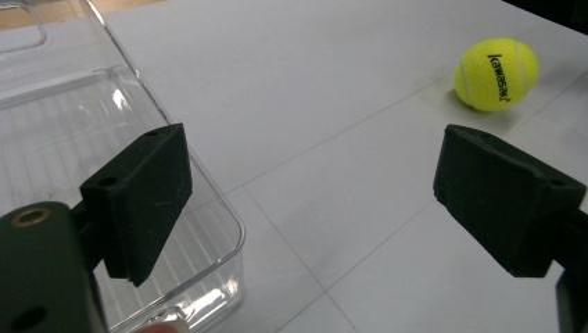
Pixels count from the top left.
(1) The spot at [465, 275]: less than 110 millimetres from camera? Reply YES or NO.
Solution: NO
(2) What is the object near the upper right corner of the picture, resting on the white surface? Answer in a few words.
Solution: A yellow-green tennis ball
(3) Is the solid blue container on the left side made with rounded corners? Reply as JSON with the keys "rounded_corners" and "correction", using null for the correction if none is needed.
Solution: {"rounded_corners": true, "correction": "The container on the left is clear and see-through, not solid blue."}
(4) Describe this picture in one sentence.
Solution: Two dark gripper jaws reach over a white surface with thin lines on it, with a clear plastic container on the left and a yellow-green tennis ball at the upper right.
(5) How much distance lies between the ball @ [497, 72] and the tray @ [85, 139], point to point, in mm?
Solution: 345 millimetres
